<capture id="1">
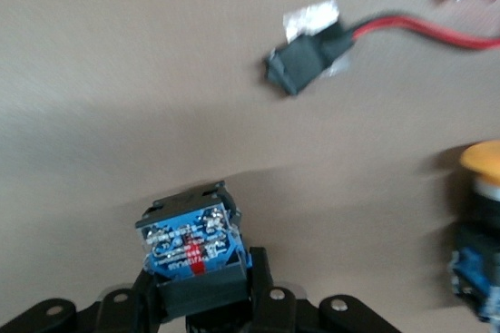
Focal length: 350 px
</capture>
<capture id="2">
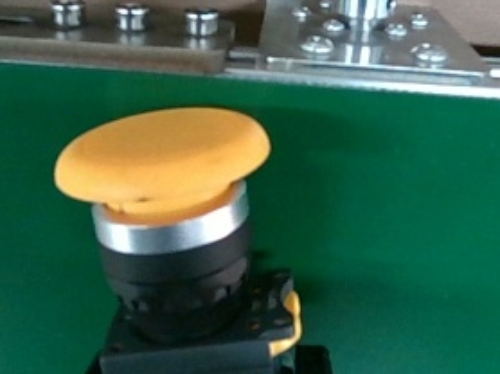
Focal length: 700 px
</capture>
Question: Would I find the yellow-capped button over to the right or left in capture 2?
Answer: Left

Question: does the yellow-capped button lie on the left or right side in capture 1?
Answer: Right

